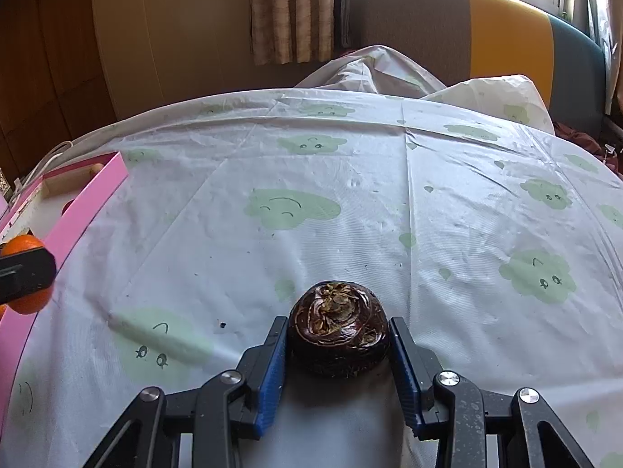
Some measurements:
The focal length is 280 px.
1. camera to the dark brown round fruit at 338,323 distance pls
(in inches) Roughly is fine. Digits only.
4
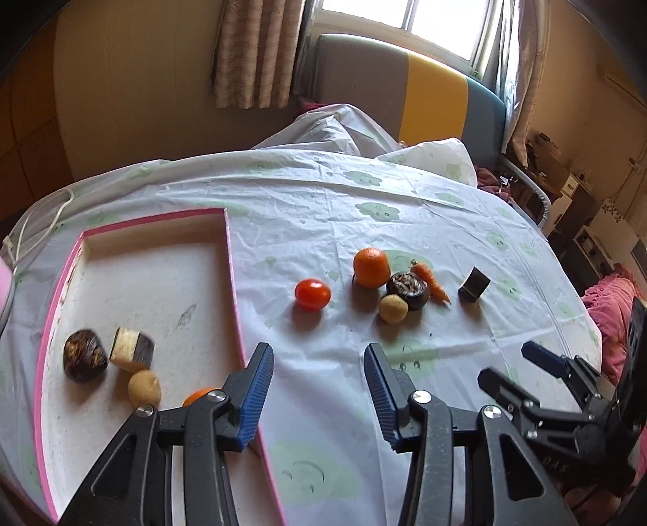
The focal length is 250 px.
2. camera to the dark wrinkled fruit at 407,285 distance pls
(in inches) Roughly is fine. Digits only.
9
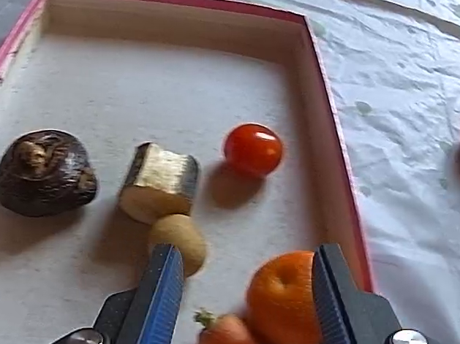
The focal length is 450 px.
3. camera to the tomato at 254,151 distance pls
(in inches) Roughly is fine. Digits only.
9
